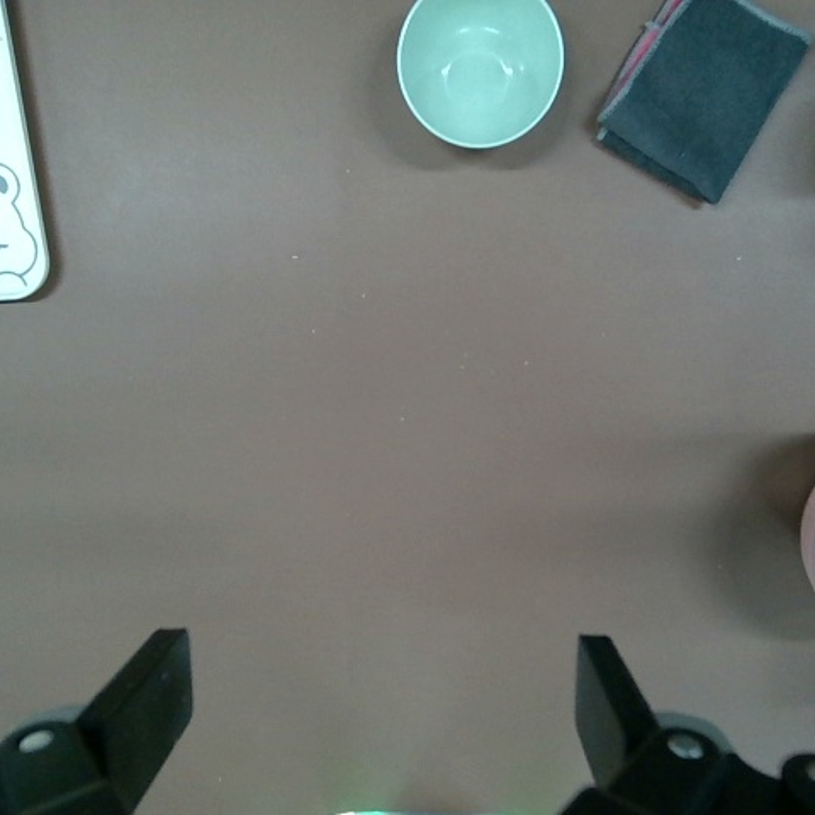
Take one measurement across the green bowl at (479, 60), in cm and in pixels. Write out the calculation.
Actual size ≈ 12.1 cm
Opposite edges: (399, 74), (561, 74)
Size in the image = 561 - 399 = 162 px
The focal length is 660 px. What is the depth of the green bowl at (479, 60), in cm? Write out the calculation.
Distance = focal length · actual size / size in the image = 660 · 12.1 / 162 = 49.3 cm
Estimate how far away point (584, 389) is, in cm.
57.2
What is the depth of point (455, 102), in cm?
51.8
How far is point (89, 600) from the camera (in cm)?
61.9
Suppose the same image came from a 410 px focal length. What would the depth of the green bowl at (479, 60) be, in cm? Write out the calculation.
Distance = focal length · actual size / size in the image = 410 · 12.1 / 162 = 30.6 cm
